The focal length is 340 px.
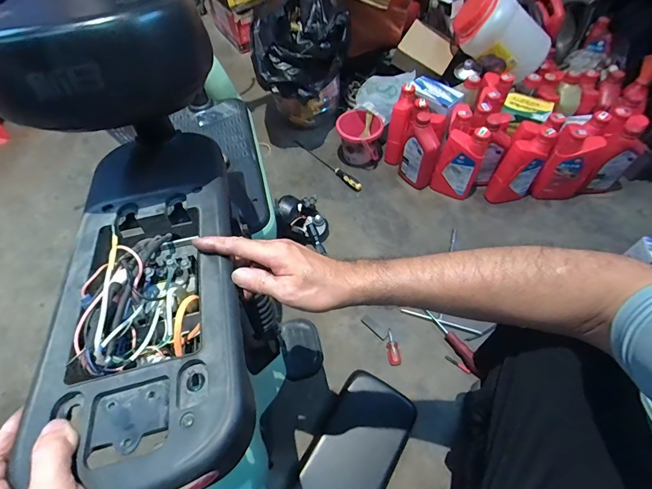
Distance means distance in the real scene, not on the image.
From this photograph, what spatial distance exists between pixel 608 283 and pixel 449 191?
87.6 centimetres

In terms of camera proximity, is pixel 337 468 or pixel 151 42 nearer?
pixel 151 42

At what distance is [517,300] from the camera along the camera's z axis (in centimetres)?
30.9

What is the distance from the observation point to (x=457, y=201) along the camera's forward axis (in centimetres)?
112.9

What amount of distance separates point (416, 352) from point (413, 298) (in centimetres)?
54.7

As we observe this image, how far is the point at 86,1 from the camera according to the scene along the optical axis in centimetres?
36.6

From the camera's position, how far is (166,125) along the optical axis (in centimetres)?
48.8

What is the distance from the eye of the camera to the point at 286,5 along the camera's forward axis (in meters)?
1.093

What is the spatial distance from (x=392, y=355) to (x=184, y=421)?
2.056 ft

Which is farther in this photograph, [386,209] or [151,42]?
[386,209]

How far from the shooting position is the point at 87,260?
360mm

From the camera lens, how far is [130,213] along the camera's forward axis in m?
0.412

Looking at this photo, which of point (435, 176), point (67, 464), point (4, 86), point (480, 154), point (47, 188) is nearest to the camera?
point (67, 464)

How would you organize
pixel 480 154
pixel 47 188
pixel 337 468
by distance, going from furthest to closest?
pixel 47 188, pixel 480 154, pixel 337 468

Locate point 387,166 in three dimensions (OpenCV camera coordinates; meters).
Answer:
(0.220, -0.280, 1.226)

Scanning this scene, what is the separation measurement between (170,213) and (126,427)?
238 millimetres

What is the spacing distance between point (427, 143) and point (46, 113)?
919 millimetres

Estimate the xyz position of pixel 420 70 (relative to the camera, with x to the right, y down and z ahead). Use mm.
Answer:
(338, -619, 1218)

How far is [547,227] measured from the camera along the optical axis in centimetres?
108.3

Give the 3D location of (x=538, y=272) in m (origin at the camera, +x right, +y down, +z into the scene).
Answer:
(0.188, 0.024, 0.302)

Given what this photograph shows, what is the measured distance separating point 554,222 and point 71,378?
1252 mm

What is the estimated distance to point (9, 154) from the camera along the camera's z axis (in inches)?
48.71
